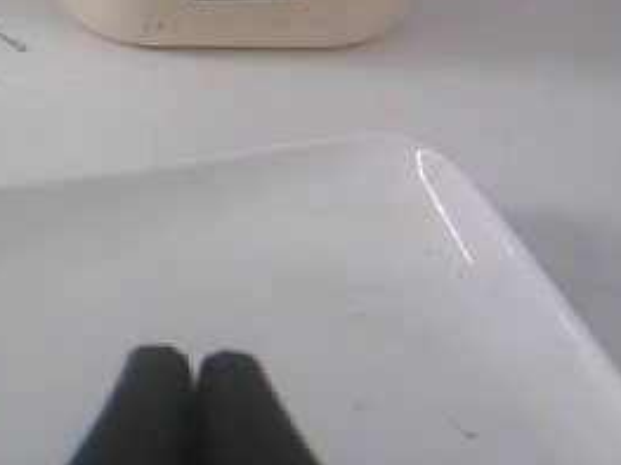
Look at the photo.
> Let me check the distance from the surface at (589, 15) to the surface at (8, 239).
31.0 cm
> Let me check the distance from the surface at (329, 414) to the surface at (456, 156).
14.7 cm
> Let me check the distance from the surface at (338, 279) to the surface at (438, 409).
5.8 cm
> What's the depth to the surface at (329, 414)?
34.4 cm
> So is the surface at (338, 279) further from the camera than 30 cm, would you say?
Yes
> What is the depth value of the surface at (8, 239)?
37.2 cm
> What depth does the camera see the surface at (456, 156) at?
45.6 cm
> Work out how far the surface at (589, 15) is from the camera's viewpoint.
55.5 cm
